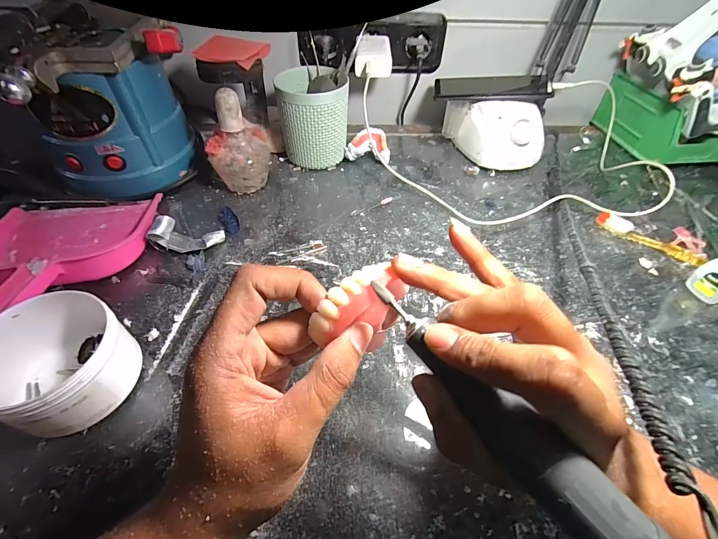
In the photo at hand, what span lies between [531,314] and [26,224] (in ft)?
1.71

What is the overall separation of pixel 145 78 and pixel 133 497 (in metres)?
0.41

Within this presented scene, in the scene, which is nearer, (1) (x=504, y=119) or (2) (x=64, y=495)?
(2) (x=64, y=495)

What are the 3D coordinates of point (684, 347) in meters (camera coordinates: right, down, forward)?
(0.301, 0.072, 0.317)

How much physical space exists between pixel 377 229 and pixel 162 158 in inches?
11.18

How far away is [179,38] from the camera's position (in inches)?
17.77

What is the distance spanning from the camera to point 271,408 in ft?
0.51

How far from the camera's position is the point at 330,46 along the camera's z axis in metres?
0.52

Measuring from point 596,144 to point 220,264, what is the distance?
23.70 inches

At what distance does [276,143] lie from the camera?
1.681 ft

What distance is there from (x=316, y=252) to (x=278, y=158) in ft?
0.68

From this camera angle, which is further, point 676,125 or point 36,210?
point 676,125

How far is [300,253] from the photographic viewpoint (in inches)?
15.03

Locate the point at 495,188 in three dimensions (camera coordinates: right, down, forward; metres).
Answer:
(0.191, -0.113, 0.479)

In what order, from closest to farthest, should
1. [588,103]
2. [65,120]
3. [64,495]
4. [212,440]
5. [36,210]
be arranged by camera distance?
[212,440], [64,495], [65,120], [36,210], [588,103]

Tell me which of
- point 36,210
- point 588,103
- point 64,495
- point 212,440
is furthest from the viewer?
point 588,103

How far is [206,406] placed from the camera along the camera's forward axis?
14.7 centimetres

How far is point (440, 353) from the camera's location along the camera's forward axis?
0.14m

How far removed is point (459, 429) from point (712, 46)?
58.9 cm

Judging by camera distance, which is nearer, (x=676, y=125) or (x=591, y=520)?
(x=591, y=520)

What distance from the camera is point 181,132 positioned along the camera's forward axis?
0.45m

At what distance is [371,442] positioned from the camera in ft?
0.84

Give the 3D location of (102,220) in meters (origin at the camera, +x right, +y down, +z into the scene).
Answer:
(-0.297, -0.057, 0.397)
